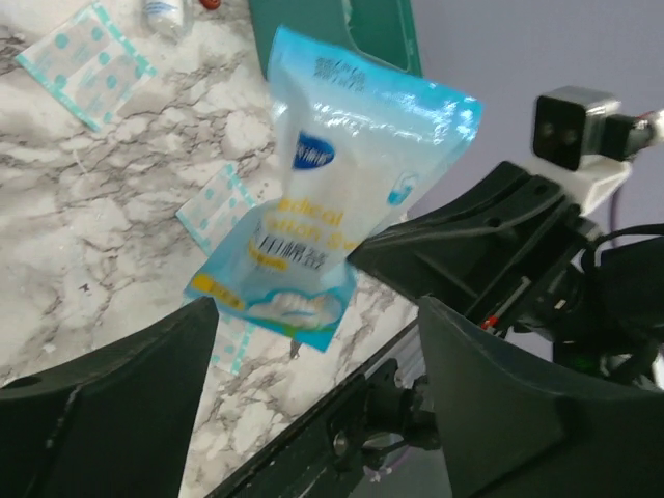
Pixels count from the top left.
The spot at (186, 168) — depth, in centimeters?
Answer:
38.2
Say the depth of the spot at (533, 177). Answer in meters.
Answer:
0.233
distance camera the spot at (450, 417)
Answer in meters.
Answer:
0.103
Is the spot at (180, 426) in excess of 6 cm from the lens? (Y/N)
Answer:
Y
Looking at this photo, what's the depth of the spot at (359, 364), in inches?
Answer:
23.6
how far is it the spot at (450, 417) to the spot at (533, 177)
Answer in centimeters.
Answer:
17.7
